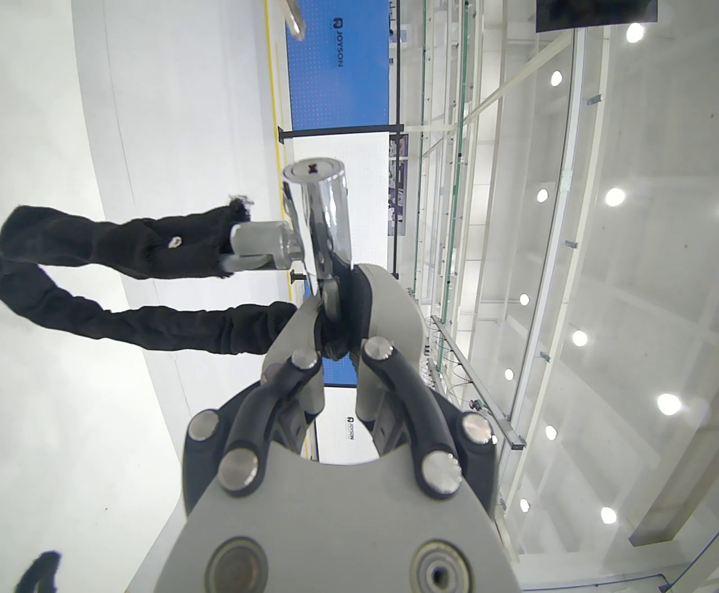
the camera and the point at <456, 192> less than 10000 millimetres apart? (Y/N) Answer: Y
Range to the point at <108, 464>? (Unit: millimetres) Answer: 315
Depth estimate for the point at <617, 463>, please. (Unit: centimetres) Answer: 349.1
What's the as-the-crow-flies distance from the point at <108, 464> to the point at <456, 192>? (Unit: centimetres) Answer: 507.0
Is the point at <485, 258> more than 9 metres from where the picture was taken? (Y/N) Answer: N
